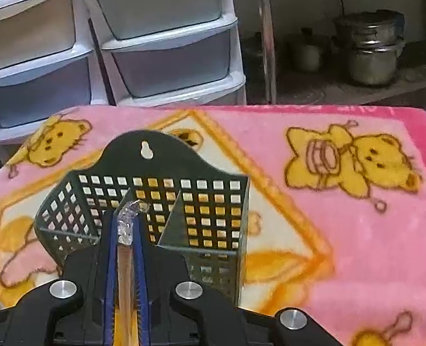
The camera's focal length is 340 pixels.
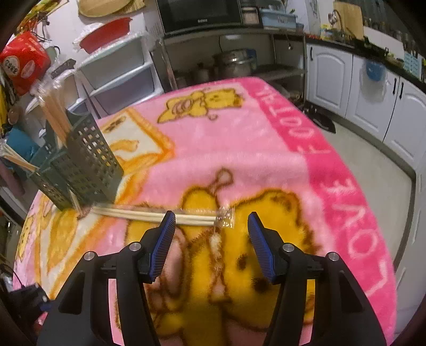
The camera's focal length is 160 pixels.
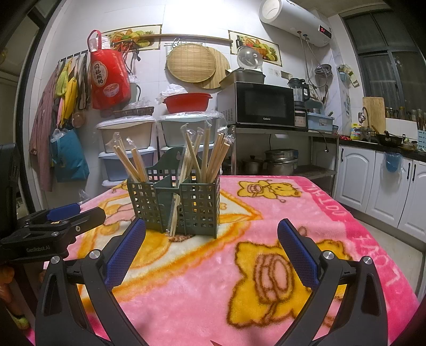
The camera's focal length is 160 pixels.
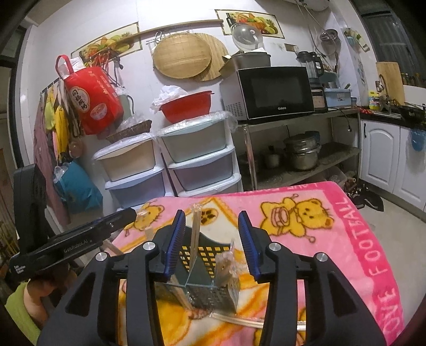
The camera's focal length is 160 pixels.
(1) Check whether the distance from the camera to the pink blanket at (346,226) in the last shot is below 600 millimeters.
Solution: yes
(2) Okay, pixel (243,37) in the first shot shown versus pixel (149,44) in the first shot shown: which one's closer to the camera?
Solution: The closer one is pixel (149,44) in the first shot shown.
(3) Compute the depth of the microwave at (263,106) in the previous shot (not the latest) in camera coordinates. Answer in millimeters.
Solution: 882 millimeters, roughly.
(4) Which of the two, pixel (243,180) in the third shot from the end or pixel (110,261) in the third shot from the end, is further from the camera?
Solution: Farther: pixel (243,180) in the third shot from the end
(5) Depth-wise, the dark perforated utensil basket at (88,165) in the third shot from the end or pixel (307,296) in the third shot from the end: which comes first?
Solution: Pretty sure it's pixel (307,296) in the third shot from the end.
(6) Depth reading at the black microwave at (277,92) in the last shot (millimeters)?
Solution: About 688 millimeters.
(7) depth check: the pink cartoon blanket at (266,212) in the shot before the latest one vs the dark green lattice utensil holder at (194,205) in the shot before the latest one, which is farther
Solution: The pink cartoon blanket lies farther out.
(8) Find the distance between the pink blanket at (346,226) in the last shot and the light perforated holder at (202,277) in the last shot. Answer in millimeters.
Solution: Straight line: 363 millimeters.
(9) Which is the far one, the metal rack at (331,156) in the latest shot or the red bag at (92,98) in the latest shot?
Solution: Farther: the metal rack
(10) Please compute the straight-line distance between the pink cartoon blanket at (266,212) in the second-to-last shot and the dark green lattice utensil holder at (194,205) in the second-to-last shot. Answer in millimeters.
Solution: The distance is about 184 millimeters.
